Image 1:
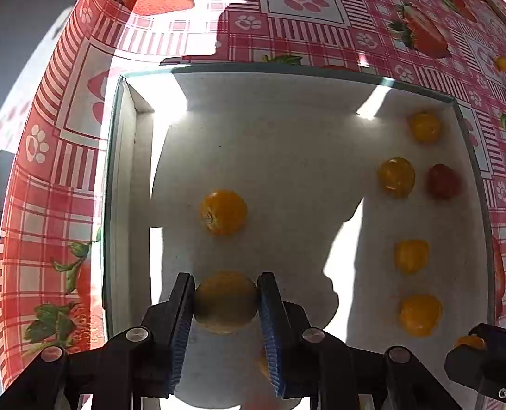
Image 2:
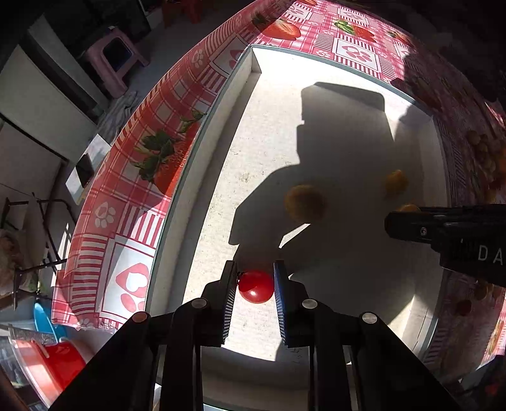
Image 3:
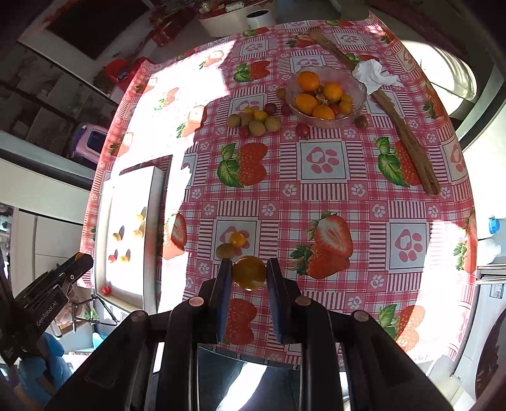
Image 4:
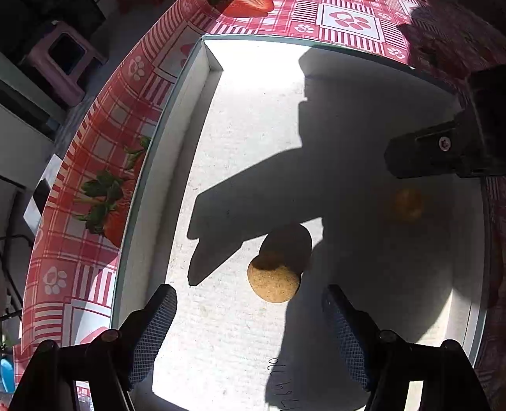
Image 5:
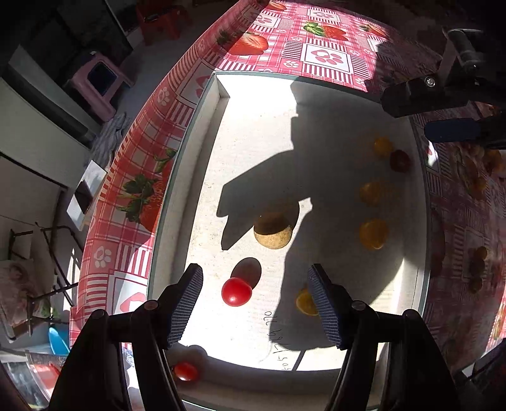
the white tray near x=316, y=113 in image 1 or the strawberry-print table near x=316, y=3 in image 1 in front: The white tray
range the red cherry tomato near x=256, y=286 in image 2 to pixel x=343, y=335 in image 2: 2.5 inches
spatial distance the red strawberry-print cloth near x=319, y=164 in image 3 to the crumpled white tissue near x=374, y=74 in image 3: 8.2 inches
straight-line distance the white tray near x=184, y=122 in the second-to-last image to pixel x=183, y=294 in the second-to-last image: 4.4 inches
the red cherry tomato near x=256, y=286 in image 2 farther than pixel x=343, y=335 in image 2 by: 2.1 inches
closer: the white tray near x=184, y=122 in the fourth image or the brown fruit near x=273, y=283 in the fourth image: The brown fruit
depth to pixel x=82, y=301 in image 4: 4.7 inches
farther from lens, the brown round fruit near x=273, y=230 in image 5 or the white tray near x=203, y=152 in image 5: The white tray
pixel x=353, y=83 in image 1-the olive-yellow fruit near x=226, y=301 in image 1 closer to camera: The olive-yellow fruit near x=226, y=301 in image 1
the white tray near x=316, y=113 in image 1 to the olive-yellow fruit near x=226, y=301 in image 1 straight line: 4.7 inches
